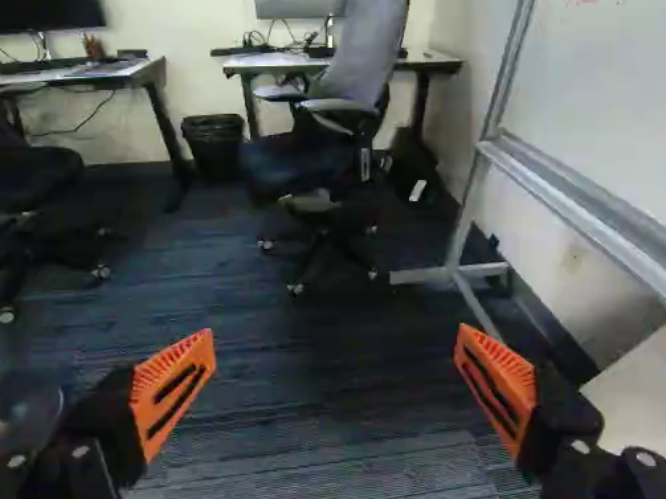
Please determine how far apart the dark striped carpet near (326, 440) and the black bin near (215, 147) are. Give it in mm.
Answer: 1842 mm
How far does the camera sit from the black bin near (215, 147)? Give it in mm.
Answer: 2067 mm
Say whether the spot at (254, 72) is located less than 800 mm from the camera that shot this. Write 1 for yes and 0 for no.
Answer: 0
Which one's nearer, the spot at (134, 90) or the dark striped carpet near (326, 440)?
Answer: the dark striped carpet near (326, 440)
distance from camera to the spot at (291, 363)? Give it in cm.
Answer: 111.8 cm
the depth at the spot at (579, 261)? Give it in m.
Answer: 1.051 m
